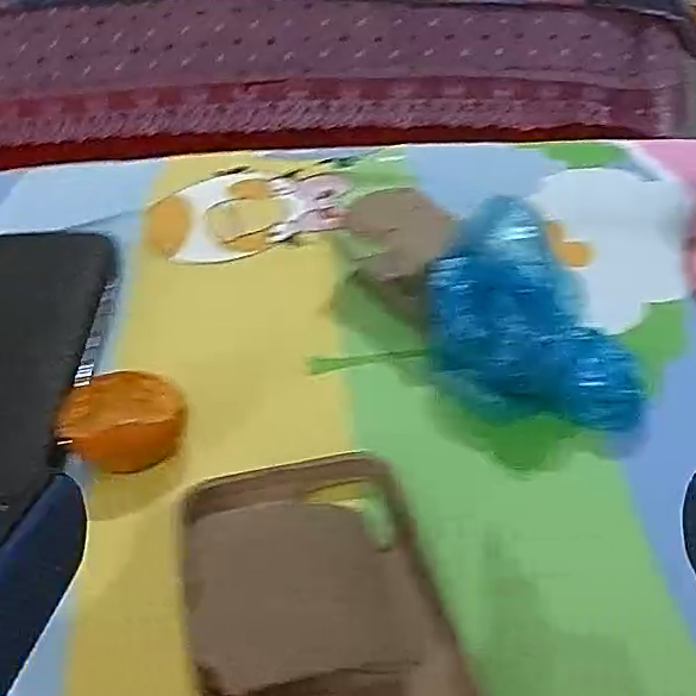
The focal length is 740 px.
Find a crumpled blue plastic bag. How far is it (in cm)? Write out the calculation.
Position in the image: (527, 332)
Opposite edges: (452, 244), (578, 427)
Span in pixels = sqrt((578 - 452)^2 + (427 - 244)^2) = 222 px
Real span: about 8.5 cm
Distance = focal length * real span / span in pixels = 740 * 8.5 / 222 = 28.3 cm
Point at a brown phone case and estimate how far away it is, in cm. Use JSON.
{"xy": [350, 683], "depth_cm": 18.3}
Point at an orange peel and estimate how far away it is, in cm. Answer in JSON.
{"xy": [121, 419], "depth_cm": 23.8}
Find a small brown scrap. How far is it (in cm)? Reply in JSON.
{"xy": [405, 245], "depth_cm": 29.6}
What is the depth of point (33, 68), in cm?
98.5
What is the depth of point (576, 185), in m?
0.40
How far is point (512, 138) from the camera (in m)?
1.10
